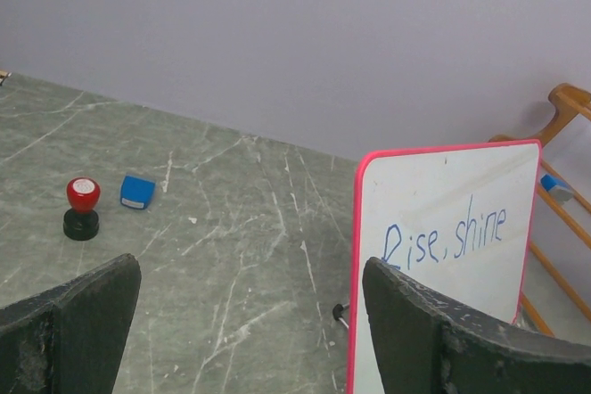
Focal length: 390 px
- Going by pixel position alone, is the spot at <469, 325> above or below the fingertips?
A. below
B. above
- A
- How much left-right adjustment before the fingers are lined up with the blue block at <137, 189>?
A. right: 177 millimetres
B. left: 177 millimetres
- B
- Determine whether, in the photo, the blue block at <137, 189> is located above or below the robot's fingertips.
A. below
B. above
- B
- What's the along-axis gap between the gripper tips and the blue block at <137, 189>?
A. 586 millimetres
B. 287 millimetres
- B
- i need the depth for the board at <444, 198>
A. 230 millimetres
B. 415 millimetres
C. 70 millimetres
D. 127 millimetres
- B
